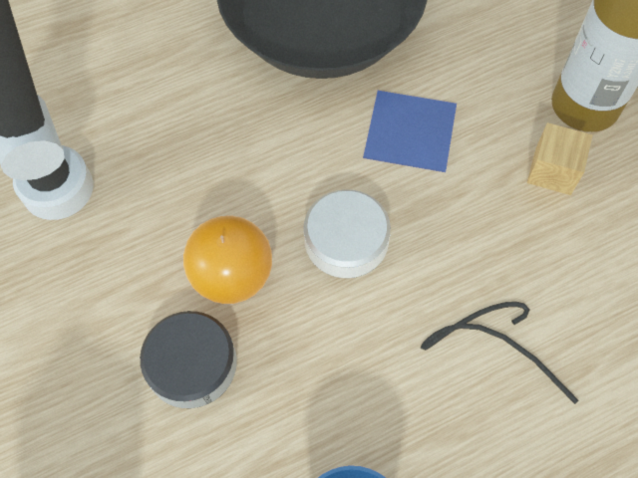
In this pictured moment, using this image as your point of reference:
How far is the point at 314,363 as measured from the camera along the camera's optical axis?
72.4cm

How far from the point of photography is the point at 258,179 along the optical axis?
81.3 centimetres

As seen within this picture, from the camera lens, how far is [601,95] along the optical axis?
0.777 meters

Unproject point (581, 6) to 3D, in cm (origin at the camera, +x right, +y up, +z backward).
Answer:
(31.1, 27.6, -91.2)

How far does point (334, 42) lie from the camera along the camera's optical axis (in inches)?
34.92

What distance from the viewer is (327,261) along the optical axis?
735 millimetres

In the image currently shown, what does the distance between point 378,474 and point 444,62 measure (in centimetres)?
49.1

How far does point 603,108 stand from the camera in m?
0.795

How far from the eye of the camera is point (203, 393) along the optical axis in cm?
67.9

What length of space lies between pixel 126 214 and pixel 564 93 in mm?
477

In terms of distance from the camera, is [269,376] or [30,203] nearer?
[269,376]

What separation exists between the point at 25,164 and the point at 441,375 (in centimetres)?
42.9

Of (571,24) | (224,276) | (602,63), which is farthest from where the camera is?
(571,24)

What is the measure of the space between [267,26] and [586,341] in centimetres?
49.6

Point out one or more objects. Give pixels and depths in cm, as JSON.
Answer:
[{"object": "can", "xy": [188, 359], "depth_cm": 69.1}]

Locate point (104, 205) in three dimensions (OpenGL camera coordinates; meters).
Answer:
(-0.223, 0.035, -0.801)

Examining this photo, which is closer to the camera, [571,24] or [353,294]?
[353,294]

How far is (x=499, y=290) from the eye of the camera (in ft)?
2.478
